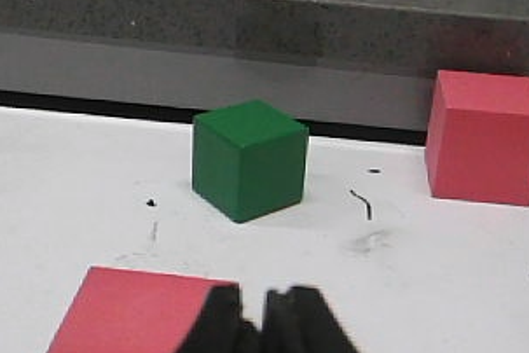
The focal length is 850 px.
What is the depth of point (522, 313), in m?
0.421
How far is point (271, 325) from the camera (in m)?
0.113
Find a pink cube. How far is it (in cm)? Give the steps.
Pixel: (491, 121)
Edges: (481, 199), (493, 76)
Span in the image = √((493 − 481)² + (199 − 76)²) = 124 px
Actual span ≈ 7.7 cm
Depth = focal length × actual span / span in the image = 850 × 7.7 / 124 = 52.8 cm
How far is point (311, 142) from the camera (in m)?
0.573
